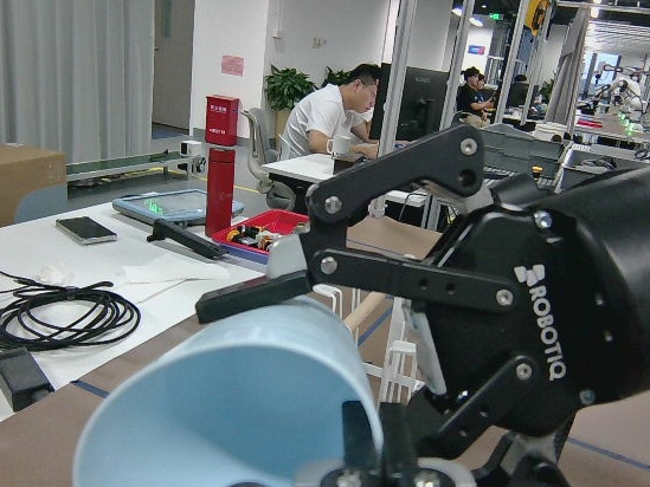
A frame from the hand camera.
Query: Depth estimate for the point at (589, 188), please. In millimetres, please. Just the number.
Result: 189
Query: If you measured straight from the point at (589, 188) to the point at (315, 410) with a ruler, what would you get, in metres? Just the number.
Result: 0.125
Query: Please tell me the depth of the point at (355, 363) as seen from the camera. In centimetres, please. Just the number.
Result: 16.1
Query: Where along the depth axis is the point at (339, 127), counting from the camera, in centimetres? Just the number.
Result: 279.5
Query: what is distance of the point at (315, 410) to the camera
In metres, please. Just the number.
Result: 0.201
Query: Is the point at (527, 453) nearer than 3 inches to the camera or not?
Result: no
